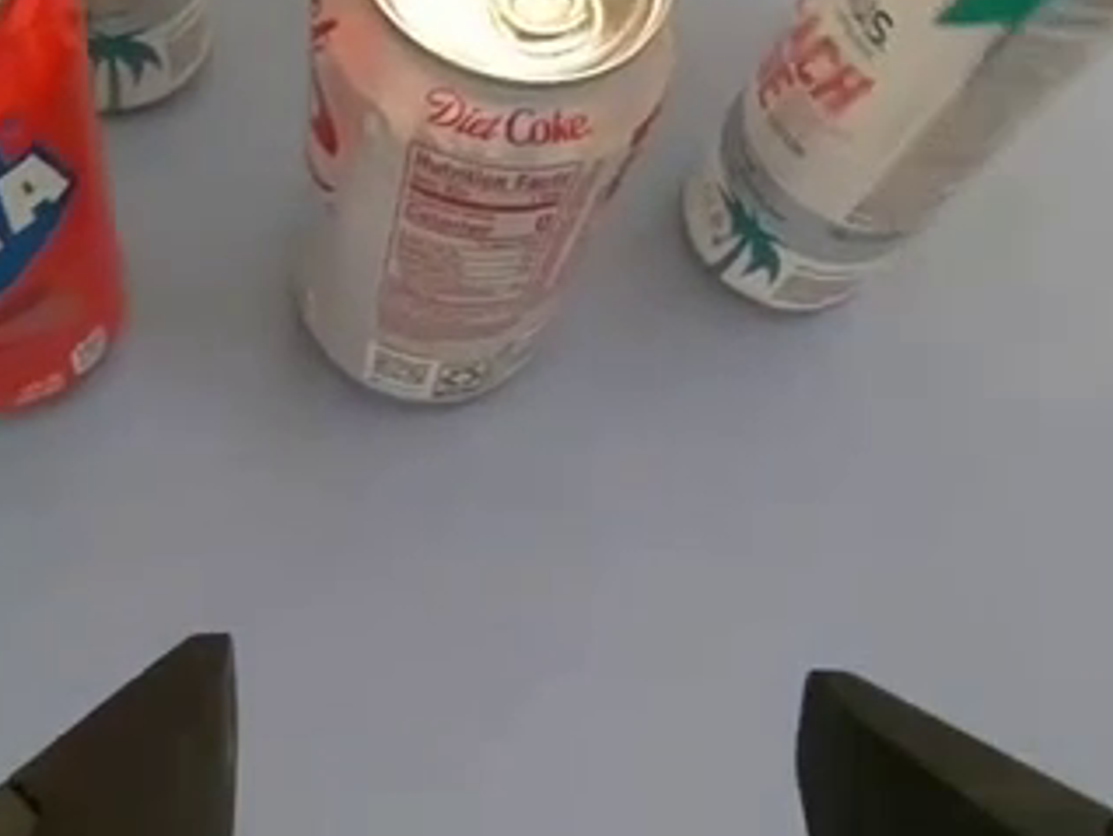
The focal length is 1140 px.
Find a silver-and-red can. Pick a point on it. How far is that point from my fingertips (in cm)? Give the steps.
Where the fingertips would meet: at (540, 725), depth ≈ 10.9 cm
Silver-and-red can: at (488, 36), depth ≈ 18.2 cm
Ahead = object depth − fingertip depth = 18.2 − 10.9 = 7.3 cm
Right of the fingertips ≈ -0.1 cm
Down from the fingertips ≈ -9.8 cm
Distance = √(ahead² + right² + down²) = √(7.3² + (-0.1)² + (-9.8)²) = 12.2 cm
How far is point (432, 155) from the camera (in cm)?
19.4
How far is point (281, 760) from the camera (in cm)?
26.3
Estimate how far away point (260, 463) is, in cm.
28.2
